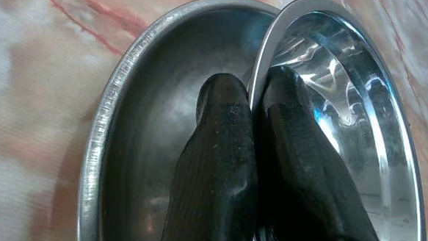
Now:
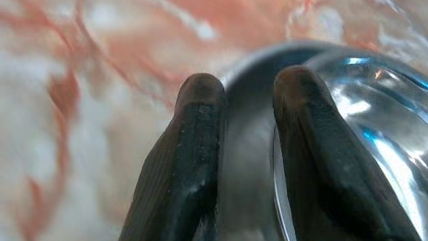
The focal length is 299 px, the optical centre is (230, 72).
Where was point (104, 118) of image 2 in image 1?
[11, 35]
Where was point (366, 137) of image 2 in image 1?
hidden
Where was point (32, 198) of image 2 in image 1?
out of view
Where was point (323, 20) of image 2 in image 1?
out of view
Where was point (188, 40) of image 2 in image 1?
out of view
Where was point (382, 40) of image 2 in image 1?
hidden
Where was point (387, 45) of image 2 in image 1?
hidden
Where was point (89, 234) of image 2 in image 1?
out of view
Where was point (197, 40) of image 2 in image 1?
out of view
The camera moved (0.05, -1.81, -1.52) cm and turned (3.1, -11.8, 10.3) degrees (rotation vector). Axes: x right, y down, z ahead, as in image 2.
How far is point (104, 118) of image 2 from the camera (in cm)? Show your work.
Same point in image 1: (11, 35)
Lens distortion: small
Without the rotation = (11, 35) rotated by (-3.1, 11.8, -10.3) degrees = (93, 85)
Shift in y = 85 - 118 = -33 px
Pixels from centre = 85 - 72 = 13 px
Depth = (focal length * move down - pixels from centre * move ahead) / shift = (299 * (-1.81) - 13 * (-1.52)) / (-33) = (-541.19 - (-19.76)) / (-33) = -521.43 / (-33) = 15.8 cm
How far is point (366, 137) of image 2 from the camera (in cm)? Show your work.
Same point in image 1: hidden, so can't triangulate
Depth by eye: about 17.8 cm
